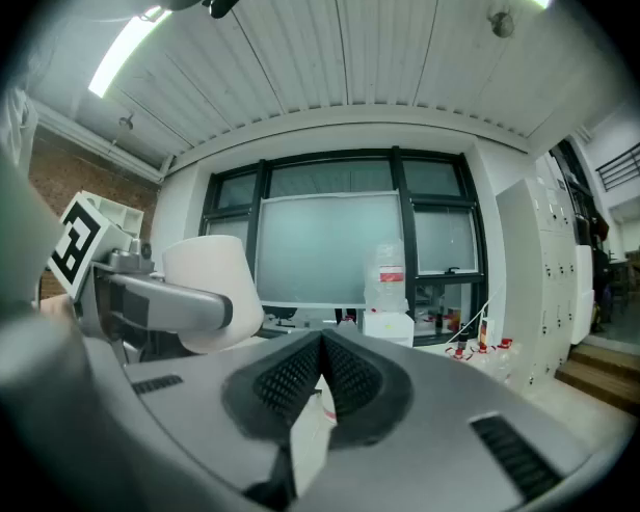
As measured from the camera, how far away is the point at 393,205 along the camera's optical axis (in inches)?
59.79

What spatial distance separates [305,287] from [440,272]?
4.505 feet

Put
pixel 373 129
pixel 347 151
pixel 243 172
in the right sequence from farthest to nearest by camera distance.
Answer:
pixel 243 172 > pixel 347 151 > pixel 373 129

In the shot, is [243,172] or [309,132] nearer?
[309,132]

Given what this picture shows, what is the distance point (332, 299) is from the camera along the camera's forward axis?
60.62 inches

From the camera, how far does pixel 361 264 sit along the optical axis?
152.3 centimetres

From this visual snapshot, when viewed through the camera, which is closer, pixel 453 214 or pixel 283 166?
pixel 453 214

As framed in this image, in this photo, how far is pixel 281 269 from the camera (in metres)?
1.667

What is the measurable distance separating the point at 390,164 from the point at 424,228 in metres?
0.870

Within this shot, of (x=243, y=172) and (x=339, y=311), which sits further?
(x=243, y=172)

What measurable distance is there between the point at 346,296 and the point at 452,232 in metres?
1.317

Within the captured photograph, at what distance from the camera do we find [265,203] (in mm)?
1790

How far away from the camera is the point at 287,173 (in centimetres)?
186.5

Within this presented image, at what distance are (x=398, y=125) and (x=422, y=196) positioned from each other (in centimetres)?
80.5

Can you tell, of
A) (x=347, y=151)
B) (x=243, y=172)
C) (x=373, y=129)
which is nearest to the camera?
(x=373, y=129)

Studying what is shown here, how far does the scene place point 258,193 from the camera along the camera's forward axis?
68.02 inches

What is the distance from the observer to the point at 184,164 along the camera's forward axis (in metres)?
1.752

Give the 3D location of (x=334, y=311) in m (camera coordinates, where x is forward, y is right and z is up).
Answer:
(1.580, 0.145, -0.572)

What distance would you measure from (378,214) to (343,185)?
0.543 m

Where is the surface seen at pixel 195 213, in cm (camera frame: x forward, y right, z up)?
(178.1, -169.1, 57.7)

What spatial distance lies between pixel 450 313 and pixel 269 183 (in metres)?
2.714

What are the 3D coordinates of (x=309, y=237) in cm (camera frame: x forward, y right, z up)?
(164.3, -11.4, 19.7)

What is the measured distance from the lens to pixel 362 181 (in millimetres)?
1681
